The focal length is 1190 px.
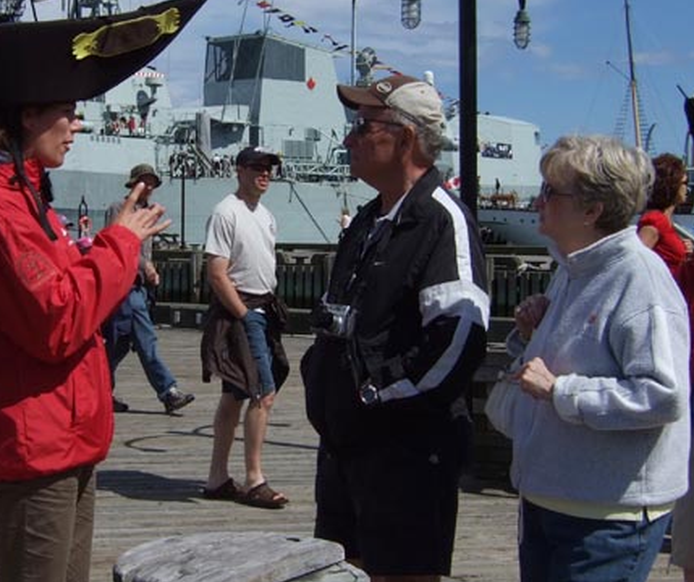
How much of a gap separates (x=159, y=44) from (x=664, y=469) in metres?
1.59

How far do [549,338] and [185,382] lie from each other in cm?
954

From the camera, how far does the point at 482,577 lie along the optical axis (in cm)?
525

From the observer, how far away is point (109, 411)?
2938mm

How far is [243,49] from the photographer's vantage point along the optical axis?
169ft

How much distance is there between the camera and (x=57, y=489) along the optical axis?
2788 millimetres

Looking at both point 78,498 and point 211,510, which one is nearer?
point 78,498

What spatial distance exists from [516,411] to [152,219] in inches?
40.5

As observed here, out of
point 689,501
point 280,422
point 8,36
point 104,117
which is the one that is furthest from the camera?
point 104,117

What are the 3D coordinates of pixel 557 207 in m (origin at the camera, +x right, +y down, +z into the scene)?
(0.49, -0.20, 2.78)

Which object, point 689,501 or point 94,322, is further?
point 689,501

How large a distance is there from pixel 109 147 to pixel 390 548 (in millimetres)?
41589

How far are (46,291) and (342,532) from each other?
3.93ft

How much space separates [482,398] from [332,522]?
133 inches

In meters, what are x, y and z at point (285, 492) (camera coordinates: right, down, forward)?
(-0.36, 1.16, 6.88)

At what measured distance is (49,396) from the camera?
274 centimetres

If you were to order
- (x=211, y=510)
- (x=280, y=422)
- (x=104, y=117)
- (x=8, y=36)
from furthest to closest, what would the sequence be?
(x=104, y=117)
(x=280, y=422)
(x=211, y=510)
(x=8, y=36)

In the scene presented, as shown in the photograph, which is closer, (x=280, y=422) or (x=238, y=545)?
(x=238, y=545)

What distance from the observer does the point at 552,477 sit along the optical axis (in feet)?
8.94

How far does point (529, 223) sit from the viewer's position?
149 feet

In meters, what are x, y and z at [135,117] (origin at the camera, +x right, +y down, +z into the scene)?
(-8.25, -6.77, 45.75)

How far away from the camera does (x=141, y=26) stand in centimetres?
286

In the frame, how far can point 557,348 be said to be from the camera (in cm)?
279
